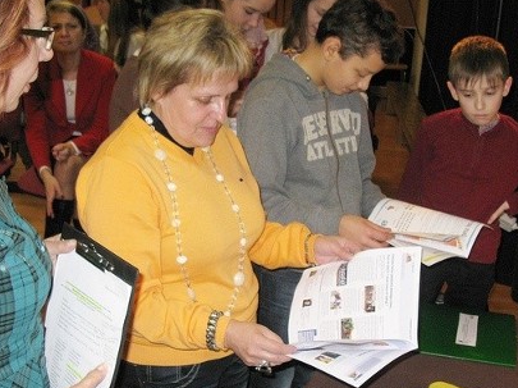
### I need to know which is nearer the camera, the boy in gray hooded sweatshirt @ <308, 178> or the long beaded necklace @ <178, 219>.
Looks like the long beaded necklace.

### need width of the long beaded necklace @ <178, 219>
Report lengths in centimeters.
Around 12.8 cm across.

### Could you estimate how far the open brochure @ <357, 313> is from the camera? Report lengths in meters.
Depth: 2.075 m.

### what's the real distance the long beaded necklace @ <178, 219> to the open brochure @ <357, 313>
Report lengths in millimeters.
377 mm

